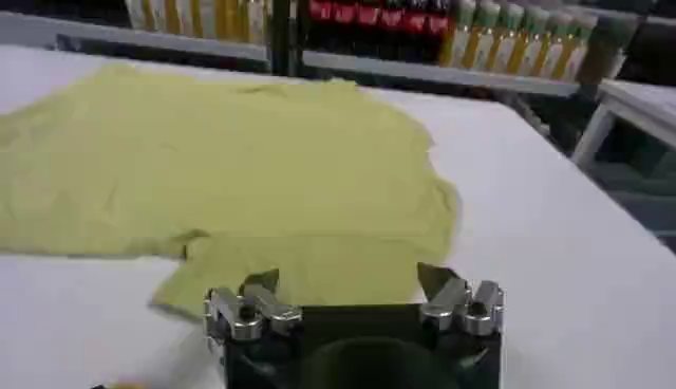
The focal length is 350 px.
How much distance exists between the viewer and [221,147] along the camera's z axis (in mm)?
411

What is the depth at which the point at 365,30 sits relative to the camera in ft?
3.498

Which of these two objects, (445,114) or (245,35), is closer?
(445,114)

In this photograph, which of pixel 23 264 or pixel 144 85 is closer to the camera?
pixel 23 264

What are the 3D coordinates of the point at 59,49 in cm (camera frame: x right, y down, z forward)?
(-105.3, -56.6, 129.0)

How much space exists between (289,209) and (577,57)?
117.2cm

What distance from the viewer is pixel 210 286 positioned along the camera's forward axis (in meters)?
0.246

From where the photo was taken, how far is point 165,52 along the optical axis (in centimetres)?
124.3

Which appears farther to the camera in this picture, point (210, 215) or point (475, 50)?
point (475, 50)

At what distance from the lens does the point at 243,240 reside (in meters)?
0.290

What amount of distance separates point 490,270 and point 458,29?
97.3cm

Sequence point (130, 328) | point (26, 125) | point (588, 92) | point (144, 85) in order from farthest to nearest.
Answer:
point (588, 92) > point (144, 85) > point (26, 125) > point (130, 328)

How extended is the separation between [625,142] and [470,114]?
2.123m

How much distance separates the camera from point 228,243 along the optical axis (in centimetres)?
28.4

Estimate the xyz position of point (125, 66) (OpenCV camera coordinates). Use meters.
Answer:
(-0.370, -0.230, 0.590)

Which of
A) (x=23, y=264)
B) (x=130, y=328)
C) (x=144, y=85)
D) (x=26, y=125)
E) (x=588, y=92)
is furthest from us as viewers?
(x=588, y=92)

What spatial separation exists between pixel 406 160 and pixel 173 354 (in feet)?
1.082

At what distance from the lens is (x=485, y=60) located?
1.094 m

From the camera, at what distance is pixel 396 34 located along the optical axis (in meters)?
1.070

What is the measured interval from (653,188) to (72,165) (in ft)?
8.500

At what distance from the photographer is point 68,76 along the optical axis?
1.742ft

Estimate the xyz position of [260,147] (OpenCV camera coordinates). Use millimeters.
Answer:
(-99, -65, 423)

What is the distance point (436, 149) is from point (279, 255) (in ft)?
0.948
